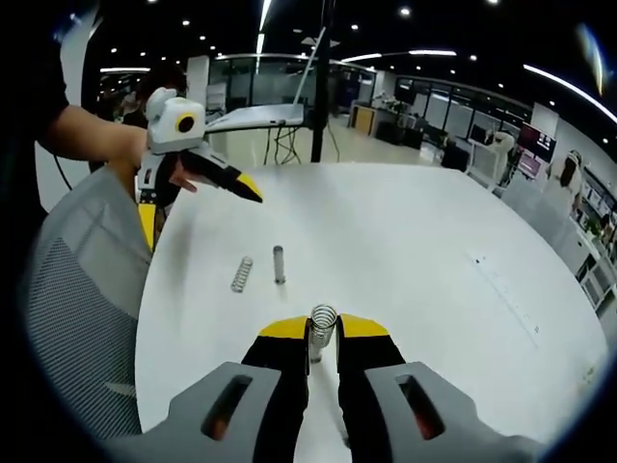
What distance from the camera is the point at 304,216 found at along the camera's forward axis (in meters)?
0.390

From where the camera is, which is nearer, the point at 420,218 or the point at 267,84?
the point at 420,218

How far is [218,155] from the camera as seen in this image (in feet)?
0.842

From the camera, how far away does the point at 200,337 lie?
181 mm

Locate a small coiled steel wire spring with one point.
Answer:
[322,320]

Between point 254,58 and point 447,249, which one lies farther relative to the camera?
point 254,58

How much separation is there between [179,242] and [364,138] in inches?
201.35

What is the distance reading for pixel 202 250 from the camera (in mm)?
289

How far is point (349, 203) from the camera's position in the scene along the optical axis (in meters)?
0.450

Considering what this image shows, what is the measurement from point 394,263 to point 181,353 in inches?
12.78

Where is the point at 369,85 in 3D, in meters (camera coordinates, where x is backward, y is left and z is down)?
(-4.770, -1.556, -4.157)

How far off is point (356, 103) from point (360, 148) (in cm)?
227.9

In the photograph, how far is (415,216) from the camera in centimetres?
43.7

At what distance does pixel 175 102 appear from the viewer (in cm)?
16.5

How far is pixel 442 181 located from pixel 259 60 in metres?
5.584

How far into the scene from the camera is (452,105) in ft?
12.511

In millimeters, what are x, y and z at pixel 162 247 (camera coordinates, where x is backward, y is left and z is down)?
(-280, 265, 33)

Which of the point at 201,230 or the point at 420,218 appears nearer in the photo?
the point at 201,230
